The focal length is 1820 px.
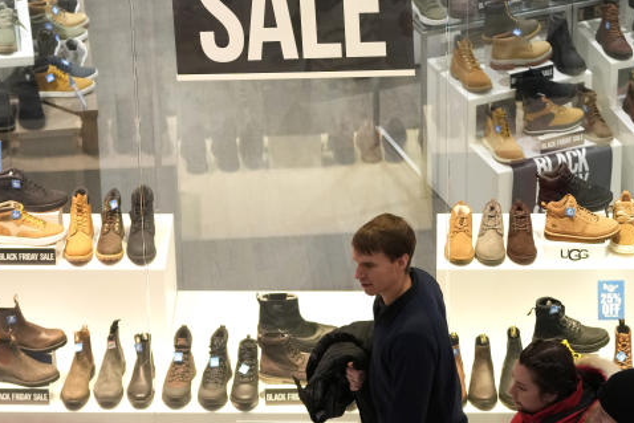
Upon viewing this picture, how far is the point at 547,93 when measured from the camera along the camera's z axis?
5888mm

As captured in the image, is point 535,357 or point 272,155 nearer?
point 535,357

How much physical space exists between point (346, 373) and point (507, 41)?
1.92 metres

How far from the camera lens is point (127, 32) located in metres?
5.38

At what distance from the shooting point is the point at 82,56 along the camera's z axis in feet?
18.0

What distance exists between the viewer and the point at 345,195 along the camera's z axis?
19.9 feet

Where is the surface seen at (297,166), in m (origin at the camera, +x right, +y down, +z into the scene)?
(-0.06, -0.15, 6.01)

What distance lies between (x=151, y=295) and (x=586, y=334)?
128 centimetres

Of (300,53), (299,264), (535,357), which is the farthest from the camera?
(299,264)

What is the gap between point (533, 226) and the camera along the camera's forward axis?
5.54m

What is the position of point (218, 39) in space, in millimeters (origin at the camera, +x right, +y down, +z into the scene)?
(-277, -484, 5098)

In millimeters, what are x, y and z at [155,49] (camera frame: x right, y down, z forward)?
(-470, -472, 5295)

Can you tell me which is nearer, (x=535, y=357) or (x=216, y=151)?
(x=535, y=357)

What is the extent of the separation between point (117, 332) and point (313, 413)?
102 centimetres

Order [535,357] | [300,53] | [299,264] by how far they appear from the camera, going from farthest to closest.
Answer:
[299,264]
[300,53]
[535,357]

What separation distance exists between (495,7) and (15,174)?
1678 millimetres

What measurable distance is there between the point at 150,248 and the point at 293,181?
0.80m

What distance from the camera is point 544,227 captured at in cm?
548

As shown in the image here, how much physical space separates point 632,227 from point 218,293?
129 centimetres

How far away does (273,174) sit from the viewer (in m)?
6.04

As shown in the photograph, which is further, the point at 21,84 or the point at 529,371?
the point at 21,84

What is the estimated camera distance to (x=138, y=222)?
5438mm

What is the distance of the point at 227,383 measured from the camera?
17.4 feet
